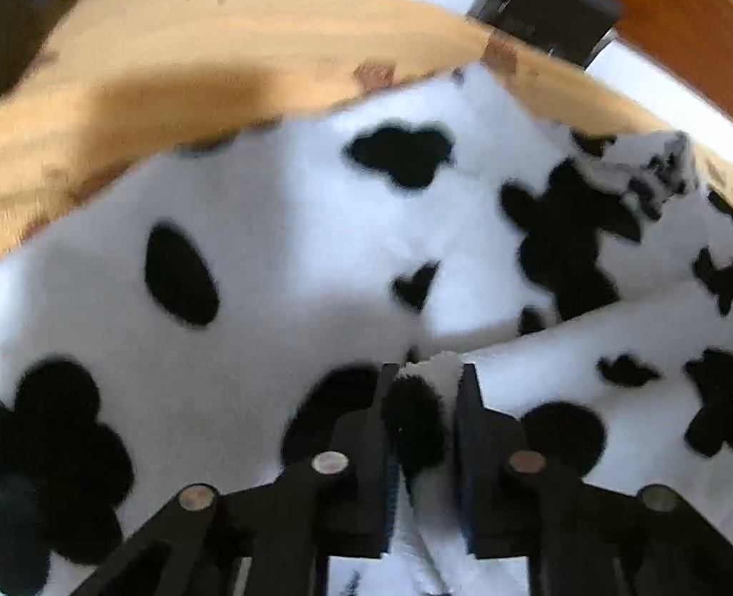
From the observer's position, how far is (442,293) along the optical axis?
154 millimetres

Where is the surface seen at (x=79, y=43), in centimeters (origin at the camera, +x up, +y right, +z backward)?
(13.8, -17.3, -18.2)

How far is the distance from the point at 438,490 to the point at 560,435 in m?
0.058

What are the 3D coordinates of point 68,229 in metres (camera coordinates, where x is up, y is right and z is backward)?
(0.020, -0.101, -0.121)

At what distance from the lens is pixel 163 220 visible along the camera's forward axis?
130mm

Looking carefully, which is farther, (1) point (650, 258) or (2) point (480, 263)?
(1) point (650, 258)

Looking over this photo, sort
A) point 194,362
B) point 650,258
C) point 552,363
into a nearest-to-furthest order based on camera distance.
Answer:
point 194,362
point 552,363
point 650,258

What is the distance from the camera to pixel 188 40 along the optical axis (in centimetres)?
20.5

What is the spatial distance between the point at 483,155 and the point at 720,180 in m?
0.373

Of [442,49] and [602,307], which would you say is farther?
[442,49]

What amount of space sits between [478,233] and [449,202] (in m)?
0.017

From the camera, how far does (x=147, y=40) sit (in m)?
0.197

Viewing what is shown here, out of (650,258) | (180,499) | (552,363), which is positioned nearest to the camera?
(180,499)

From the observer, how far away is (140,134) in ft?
0.551

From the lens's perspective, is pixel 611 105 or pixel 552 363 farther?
pixel 611 105

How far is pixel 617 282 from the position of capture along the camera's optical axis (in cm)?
19.2

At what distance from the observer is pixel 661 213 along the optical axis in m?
0.209

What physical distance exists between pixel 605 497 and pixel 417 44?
288 millimetres

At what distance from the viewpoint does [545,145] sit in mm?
197

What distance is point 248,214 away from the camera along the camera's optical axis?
0.462 feet

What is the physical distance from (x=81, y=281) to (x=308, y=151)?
0.097m

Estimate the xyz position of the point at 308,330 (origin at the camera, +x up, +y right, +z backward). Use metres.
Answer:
(-0.010, -0.018, -0.136)

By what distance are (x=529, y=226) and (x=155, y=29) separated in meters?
0.238
